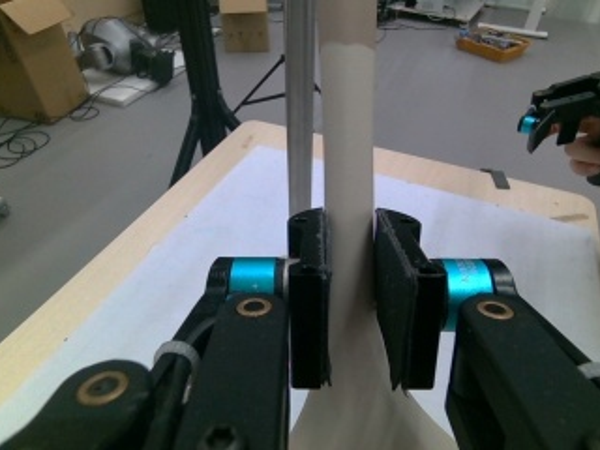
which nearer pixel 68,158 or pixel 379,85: Pixel 68,158
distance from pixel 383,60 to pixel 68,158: 1.92 m
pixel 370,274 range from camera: 0.10 m
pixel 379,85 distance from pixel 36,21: 1.67 m
